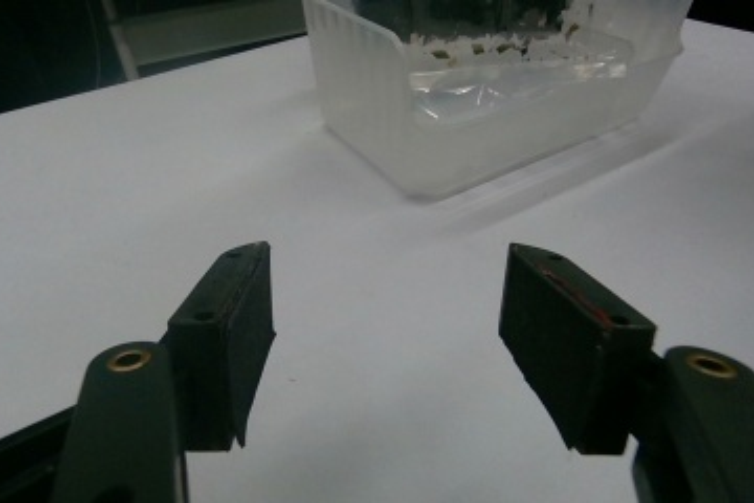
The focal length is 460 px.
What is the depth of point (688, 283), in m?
0.222
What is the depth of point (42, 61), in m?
1.304
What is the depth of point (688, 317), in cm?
20.7
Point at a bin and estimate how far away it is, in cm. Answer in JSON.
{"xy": [445, 126], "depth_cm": 23.1}
